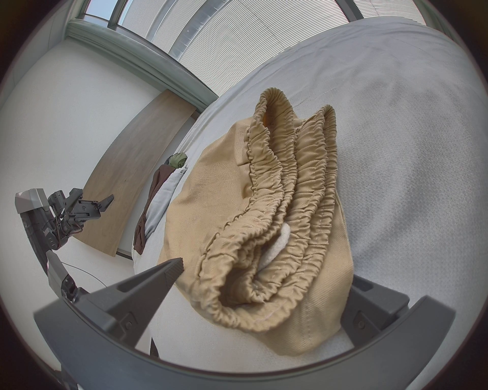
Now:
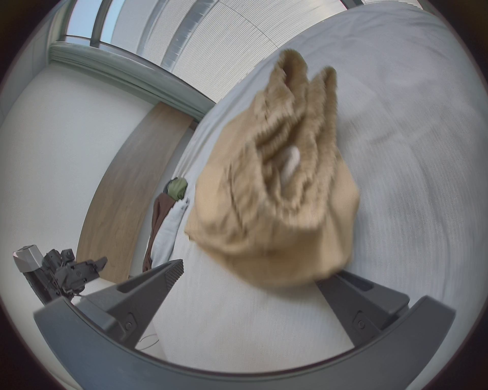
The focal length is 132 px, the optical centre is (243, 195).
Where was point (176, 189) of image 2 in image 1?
[176, 159]
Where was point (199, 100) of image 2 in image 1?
[204, 92]
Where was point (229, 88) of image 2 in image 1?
[232, 84]
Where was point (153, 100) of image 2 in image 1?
[160, 87]
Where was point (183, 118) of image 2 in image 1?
[187, 107]
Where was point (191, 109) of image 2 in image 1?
[195, 100]
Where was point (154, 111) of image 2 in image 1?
[161, 97]
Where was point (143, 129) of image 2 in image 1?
[149, 112]
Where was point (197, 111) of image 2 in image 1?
[201, 102]
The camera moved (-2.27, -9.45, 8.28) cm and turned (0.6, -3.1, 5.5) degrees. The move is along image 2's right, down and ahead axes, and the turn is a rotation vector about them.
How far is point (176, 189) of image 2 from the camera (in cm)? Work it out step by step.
In image 1: (176, 159)
Lens distortion: too large to triangulate
Estimated depth ≈ 41.9 cm
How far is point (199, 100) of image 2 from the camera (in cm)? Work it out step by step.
In image 1: (204, 92)
Lens distortion: too large to triangulate
Estimated depth ≈ 97.6 cm
